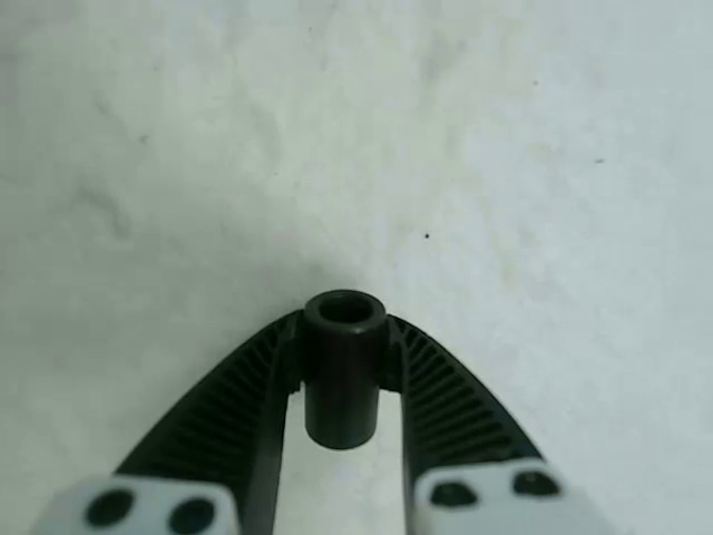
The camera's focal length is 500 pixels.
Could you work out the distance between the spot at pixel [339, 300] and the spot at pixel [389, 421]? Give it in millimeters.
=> 41 millimeters
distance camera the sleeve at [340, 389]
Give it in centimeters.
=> 12 centimeters
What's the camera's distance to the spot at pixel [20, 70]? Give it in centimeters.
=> 11 centimeters
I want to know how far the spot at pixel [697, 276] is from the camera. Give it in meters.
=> 0.14 meters
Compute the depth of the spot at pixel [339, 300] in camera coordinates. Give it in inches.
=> 5 inches
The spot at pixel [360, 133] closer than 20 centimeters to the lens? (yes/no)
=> yes
